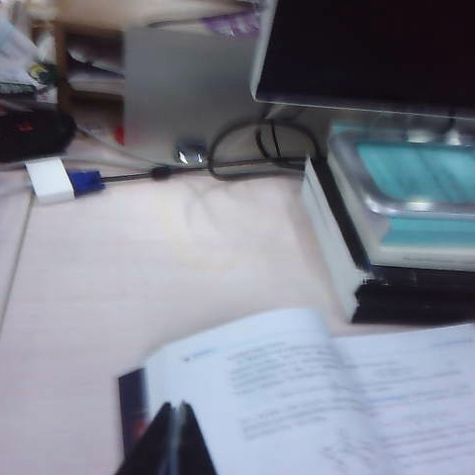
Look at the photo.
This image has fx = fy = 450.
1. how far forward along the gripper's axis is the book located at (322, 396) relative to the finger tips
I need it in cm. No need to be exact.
15 cm
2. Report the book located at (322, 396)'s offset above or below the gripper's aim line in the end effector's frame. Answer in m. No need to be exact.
down: 0.16 m
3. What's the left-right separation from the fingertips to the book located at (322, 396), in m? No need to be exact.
right: 0.08 m
